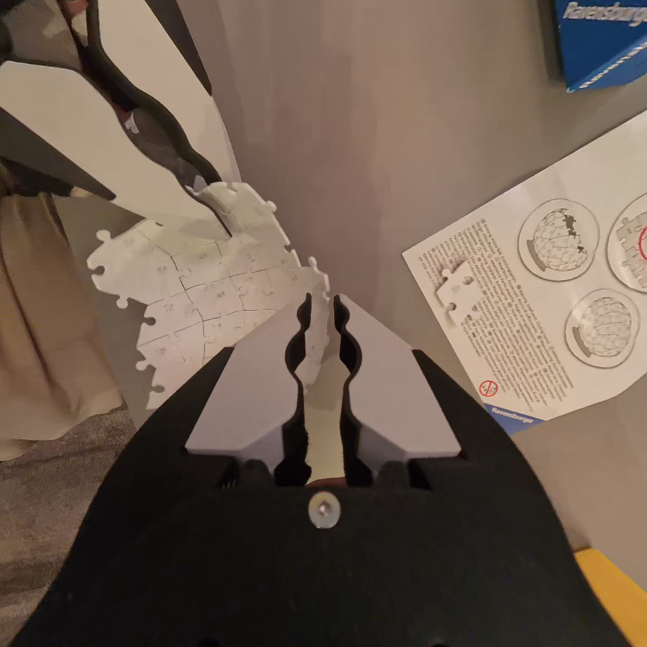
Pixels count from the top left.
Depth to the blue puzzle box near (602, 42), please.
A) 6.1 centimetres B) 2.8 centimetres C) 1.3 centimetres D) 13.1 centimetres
D

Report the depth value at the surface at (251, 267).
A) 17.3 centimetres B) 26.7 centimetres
A

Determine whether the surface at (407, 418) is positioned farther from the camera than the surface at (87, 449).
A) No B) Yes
A

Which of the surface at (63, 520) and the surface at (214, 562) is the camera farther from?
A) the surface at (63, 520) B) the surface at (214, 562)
A

